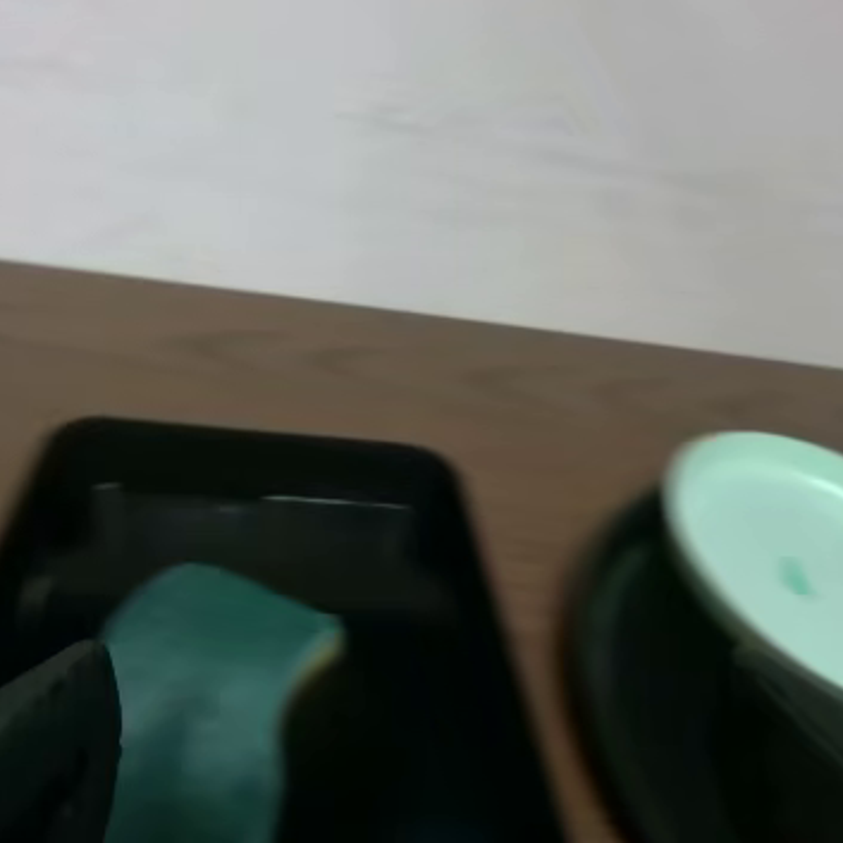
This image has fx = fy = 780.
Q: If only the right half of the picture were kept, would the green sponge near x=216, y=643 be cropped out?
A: yes
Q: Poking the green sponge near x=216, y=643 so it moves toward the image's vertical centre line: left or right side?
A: left
